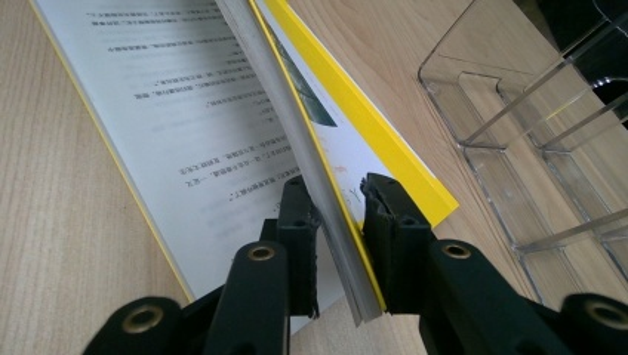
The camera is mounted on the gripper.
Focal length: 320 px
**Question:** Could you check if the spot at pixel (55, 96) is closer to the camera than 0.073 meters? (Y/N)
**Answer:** N.

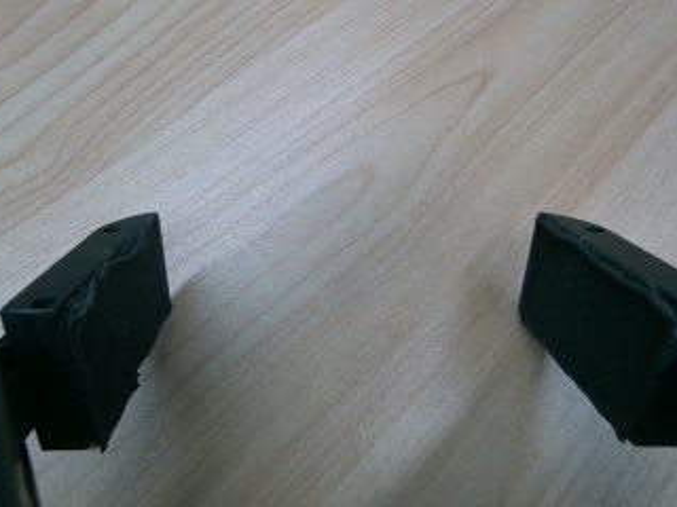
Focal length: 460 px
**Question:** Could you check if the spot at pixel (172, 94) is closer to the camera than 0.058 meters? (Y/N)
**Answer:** N.

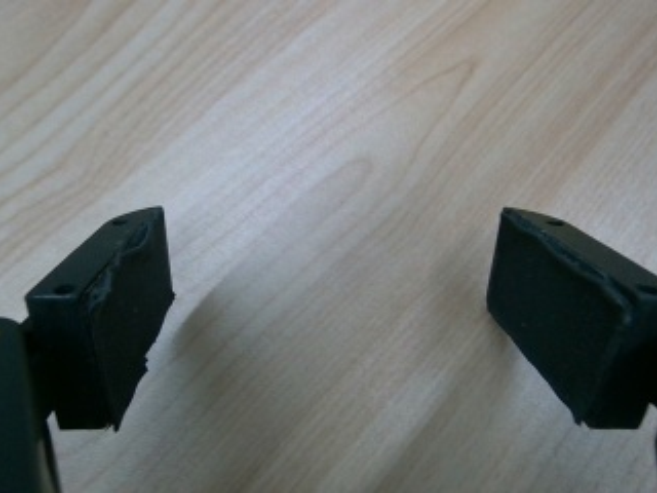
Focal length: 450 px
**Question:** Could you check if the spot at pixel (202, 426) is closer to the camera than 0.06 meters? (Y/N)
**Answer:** N.

